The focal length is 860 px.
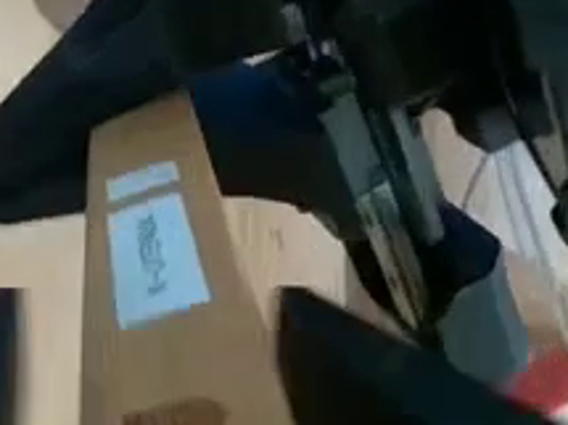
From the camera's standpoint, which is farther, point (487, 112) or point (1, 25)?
point (1, 25)

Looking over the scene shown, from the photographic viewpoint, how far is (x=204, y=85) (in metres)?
0.18

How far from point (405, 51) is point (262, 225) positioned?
0.27 meters

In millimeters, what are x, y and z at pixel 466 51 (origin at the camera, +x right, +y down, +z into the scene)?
(32, -29, 164)

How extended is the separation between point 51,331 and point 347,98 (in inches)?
8.04

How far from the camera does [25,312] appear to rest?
329 mm

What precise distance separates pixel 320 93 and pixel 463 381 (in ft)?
0.31

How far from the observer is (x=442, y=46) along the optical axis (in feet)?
0.54

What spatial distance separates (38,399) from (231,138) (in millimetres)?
181

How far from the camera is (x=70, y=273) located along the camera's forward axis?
0.35 metres

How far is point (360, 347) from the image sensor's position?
0.09 m

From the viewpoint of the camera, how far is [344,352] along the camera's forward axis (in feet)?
0.29

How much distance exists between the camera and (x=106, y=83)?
0.534ft

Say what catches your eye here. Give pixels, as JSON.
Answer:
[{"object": "flat wooden handle", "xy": [157, 357]}]

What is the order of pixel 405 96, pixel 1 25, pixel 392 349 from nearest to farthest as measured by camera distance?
pixel 392 349, pixel 405 96, pixel 1 25

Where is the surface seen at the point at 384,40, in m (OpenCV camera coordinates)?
(0.017, -0.031, 0.160)

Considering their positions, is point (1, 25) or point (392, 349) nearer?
point (392, 349)

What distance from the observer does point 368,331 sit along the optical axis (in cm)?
9.6
